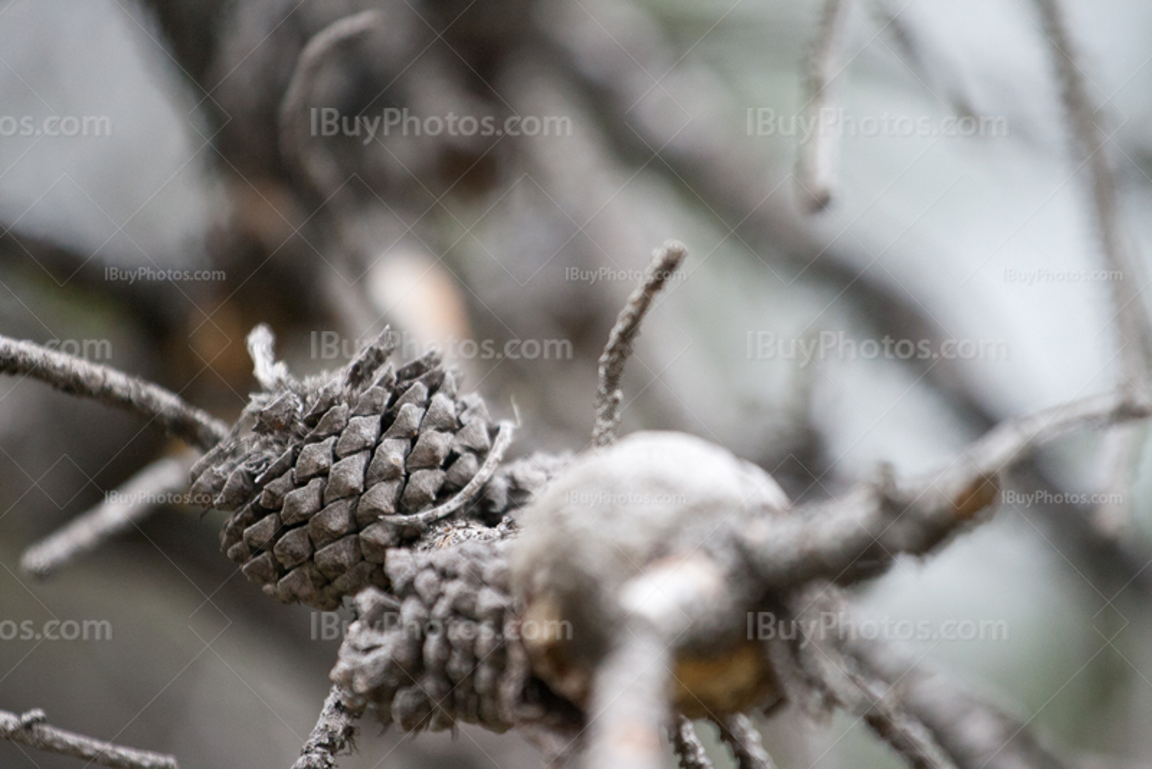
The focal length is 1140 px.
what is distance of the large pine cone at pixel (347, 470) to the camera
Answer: 165 mm
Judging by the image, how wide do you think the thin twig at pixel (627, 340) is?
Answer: 3 mm
